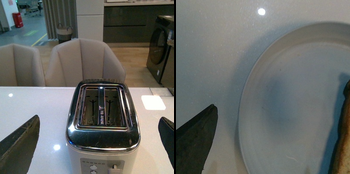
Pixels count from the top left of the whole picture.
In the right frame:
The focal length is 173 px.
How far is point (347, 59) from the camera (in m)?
0.198
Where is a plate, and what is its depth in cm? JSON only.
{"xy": [285, 81], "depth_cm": 18.2}
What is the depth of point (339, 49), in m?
0.198
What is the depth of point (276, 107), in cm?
17.6
